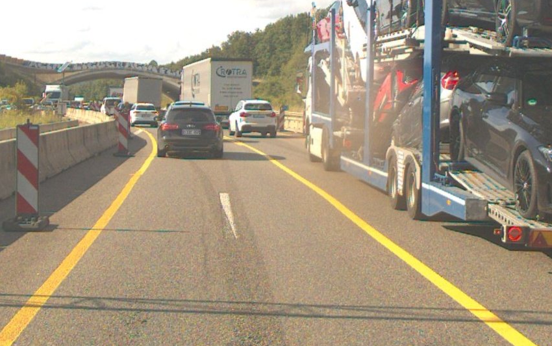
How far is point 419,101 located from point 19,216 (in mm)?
6485

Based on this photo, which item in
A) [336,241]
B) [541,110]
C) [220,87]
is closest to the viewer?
[541,110]

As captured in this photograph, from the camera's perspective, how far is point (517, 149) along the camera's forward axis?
11.1 metres

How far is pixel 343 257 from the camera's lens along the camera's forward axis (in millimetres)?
10653

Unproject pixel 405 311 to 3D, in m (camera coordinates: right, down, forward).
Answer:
(0.96, 0.98, 7.91)

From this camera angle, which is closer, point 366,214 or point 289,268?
point 289,268

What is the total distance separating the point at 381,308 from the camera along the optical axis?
26.4 feet

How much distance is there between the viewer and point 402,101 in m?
18.0

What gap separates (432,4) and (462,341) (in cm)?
771

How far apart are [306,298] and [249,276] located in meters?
1.02

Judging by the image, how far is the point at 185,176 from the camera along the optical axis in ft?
71.4

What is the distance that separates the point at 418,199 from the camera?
567 inches

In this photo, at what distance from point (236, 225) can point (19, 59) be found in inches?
131

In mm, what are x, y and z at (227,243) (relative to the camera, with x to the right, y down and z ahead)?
(-523, 728, 11428)

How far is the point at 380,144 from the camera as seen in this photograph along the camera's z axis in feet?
65.3

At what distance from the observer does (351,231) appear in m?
12.7

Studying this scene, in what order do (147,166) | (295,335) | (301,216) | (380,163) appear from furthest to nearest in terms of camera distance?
(147,166) → (380,163) → (301,216) → (295,335)

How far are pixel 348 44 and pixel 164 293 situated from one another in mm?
14447

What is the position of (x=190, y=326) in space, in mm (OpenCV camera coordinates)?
(-592, 1002, 7298)

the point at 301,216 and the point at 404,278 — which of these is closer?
the point at 404,278

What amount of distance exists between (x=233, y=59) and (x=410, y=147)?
4732 cm

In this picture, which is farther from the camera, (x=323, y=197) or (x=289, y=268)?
(x=323, y=197)

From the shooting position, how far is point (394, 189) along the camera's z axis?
16.2 meters
